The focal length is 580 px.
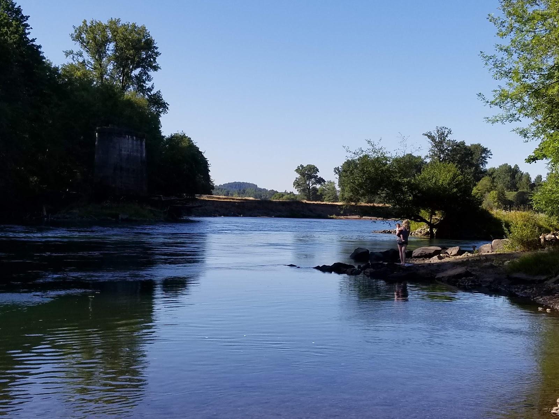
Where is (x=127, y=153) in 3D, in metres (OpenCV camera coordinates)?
(-17.47, -6.44, 66.69)

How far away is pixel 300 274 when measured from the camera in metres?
19.6

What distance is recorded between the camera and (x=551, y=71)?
21750mm

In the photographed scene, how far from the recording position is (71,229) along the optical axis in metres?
42.8

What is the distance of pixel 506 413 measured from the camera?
6078mm

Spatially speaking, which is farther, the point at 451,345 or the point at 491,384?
the point at 451,345

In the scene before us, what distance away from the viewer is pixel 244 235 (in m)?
47.4

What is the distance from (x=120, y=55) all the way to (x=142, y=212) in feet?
83.2

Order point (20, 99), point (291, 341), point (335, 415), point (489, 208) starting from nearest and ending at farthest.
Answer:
point (335, 415), point (291, 341), point (20, 99), point (489, 208)

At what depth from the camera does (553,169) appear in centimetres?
2547

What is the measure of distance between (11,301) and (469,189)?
155ft

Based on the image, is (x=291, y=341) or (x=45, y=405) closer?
(x=45, y=405)

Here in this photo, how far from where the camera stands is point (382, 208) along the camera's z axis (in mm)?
52312

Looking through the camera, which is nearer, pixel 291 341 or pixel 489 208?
pixel 291 341

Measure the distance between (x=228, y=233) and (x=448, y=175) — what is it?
67.4 ft

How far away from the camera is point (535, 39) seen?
21.6 m

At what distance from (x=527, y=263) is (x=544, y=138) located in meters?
8.14

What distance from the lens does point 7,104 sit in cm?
4300

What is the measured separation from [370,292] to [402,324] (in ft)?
15.2

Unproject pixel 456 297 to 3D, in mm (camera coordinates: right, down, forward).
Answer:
(4573, 2271, 15008)

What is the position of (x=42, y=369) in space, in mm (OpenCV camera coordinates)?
(-2960, 2000, 7250)

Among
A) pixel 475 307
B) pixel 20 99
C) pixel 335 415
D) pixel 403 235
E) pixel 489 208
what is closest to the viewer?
pixel 335 415

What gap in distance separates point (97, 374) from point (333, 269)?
14405 millimetres
